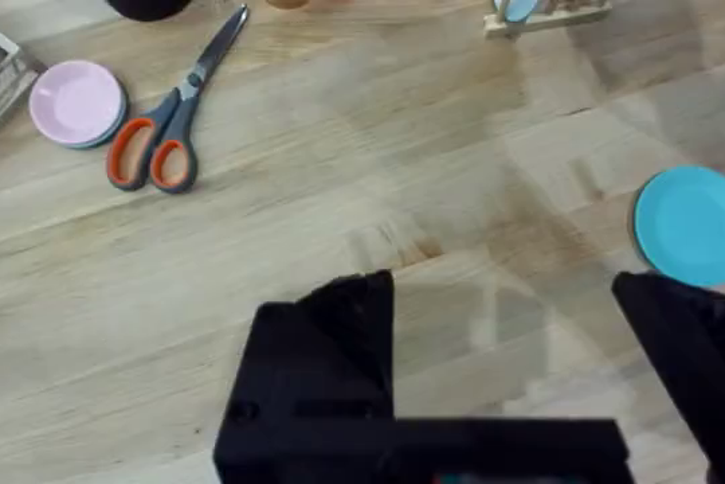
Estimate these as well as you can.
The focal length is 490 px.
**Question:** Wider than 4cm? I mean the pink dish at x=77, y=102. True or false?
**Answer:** True

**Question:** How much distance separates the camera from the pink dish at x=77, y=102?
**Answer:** Around 44.6cm.

